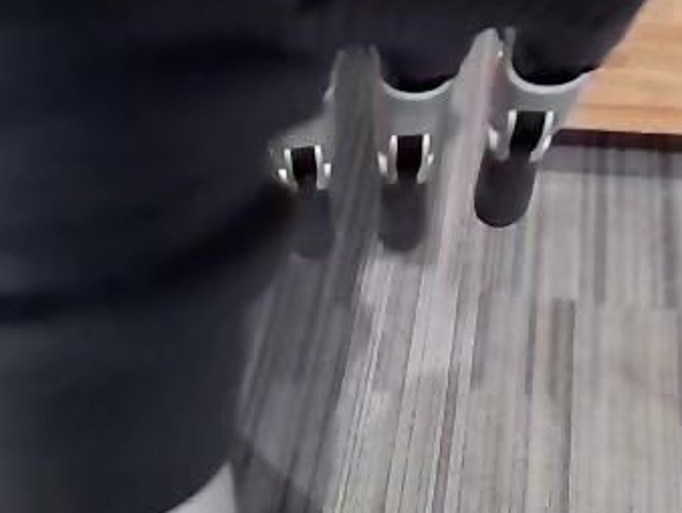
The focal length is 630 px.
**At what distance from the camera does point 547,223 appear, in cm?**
83 centimetres

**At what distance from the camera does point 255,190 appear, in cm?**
8 centimetres

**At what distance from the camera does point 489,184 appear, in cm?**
18 centimetres

